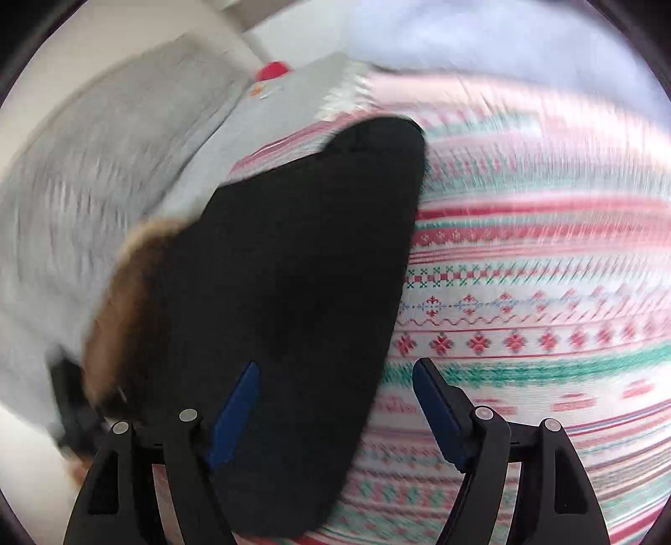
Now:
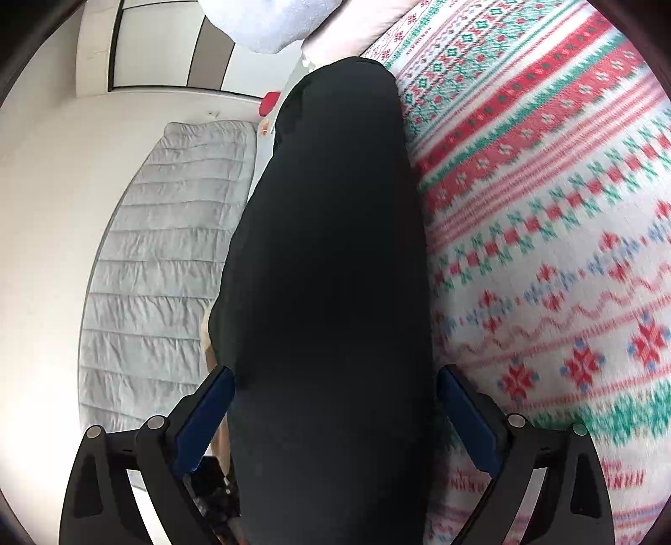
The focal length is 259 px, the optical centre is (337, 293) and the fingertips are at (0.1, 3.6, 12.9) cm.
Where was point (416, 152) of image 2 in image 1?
[420, 204]
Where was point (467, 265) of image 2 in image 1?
[426, 280]
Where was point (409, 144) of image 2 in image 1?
[418, 197]
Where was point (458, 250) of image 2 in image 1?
[423, 270]
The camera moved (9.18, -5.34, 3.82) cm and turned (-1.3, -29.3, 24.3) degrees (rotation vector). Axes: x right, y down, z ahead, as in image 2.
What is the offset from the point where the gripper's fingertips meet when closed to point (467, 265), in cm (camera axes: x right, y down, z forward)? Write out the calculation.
Match in image 1: (426, 280)
Lens distortion: small
Without the rotation = (426, 280) rotated by (1.3, 29.3, -24.3) degrees = (599, 182)
Shift in x = 599 - 467 = 132 px
Pixels from centre = 599 - 337 = 262 px
Depth = (focal length × move right - pixels from centre × move ahead) / shift = (259 × 9.18 - 262 × 3.82) / 132 = (2377.62 - 1000.84) / 132 = 1376.78 / 132 = 10.4 cm
Right of the camera ≈ 5.7 cm
Down from the camera ≈ -1.3 cm
Offset = (right, down, depth) - fingertips = (5.7, -1.3, 10.4) - (0.1, 3.6, 12.9) = (5.6, -4.9, -2.5) cm
Between the fingers? no
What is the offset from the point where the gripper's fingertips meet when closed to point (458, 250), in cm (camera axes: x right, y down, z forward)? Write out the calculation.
Match in image 1: (423, 270)
Lens distortion: small
Without the rotation = (423, 270) rotated by (1.3, 29.3, -24.3) degrees = (587, 173)
Shift in x = 587 - 458 = 129 px
Pixels from centre = 587 - 337 = 250 px
Depth = (focal length × move right - pixels from centre × move ahead) / shift = (259 × 9.18 - 250 × 3.82) / 129 = (2377.62 - 955) / 129 = 1422.62 / 129 = 11.0 cm
Right of the camera ≈ 5.6 cm
Down from the camera ≈ -2.0 cm
Offset = (right, down, depth) - fingertips = (5.6, -2.0, 11.0) - (0.1, 3.6, 12.9) = (5.5, -5.6, -1.9) cm
Between the fingers? no
